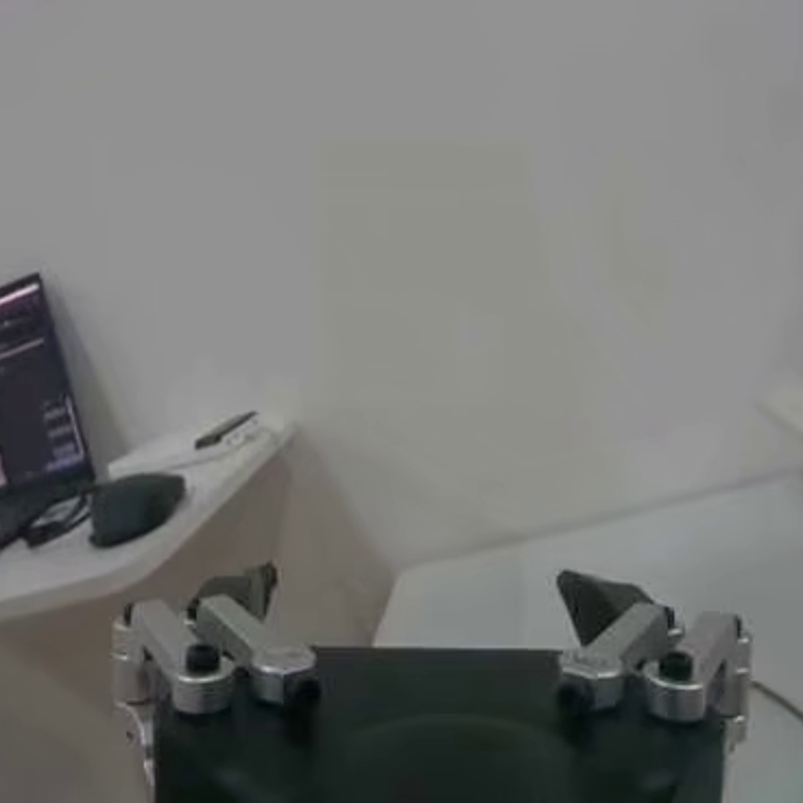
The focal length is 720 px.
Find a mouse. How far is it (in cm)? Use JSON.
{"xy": [138, 500], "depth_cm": 57.4}
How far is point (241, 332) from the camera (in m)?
0.804
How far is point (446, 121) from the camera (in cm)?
70.1
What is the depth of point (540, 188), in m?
0.699
